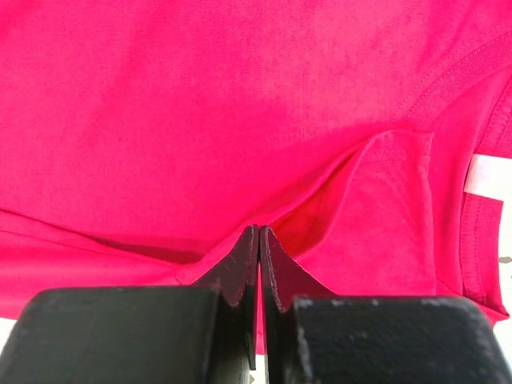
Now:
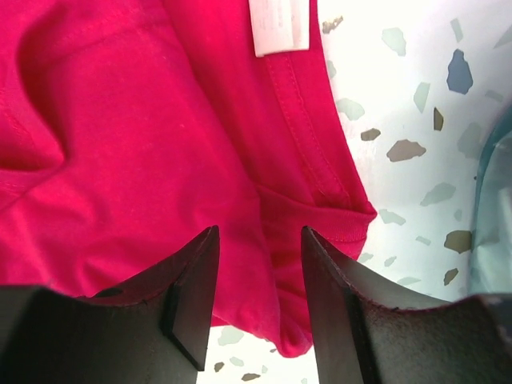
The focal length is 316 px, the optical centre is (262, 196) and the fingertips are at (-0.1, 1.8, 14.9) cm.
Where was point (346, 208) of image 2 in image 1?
[480, 303]
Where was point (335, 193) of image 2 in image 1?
[475, 291]
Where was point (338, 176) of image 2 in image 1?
[481, 281]
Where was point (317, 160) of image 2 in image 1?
[471, 266]
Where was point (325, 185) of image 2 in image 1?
[469, 283]
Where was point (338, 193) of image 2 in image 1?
[477, 292]
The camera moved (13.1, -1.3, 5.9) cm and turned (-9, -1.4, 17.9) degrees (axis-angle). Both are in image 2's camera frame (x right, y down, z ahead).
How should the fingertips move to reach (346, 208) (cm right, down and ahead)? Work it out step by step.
Match in image 1: (480, 303)
Lens distortion: small
Without the rotation = (480, 303) rotated by (9, 1.4, -17.9) degrees = (501, 180)
Disparity in x = 501 - 346 = 155 px
Pixels from centre = 501 - 262 = 239 px
Depth = (focal length · move right - pixels from centre · move ahead) / disparity = (316 · 13.1 - 239 · 5.9) / 155 = (4139.6 - 1410.1) / 155 = 2729.5 / 155 = 17.6 cm
Right of the camera = (x - centre x) · depth / focal length = (346 - 262) · 17.6 / 316 = 4.7 cm
Down from the camera = (y - centre y) · depth / focal length = (208 - 196) · 17.6 / 316 = 0.7 cm
From the fingertips = (right, down, depth) - fingertips = (4.7, 0.7, 17.6) - (-0.1, 1.8, 14.9) = (4.8, -1.1, 2.7) cm
Between the fingers? no
